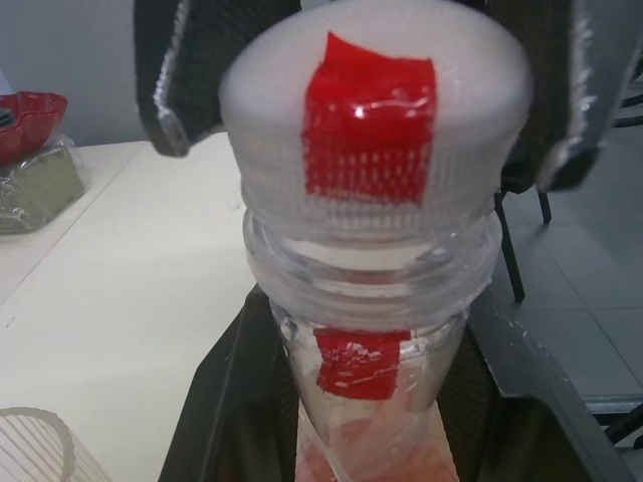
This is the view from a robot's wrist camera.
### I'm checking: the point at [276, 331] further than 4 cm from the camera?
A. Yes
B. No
A.

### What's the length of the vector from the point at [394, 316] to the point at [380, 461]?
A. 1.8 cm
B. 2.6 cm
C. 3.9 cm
C.

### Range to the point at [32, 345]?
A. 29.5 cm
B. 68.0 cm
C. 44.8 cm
A.

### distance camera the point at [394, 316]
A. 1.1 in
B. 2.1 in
B.

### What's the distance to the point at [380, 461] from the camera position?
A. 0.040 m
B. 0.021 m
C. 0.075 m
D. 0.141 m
C.

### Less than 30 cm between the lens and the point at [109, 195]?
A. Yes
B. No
B.

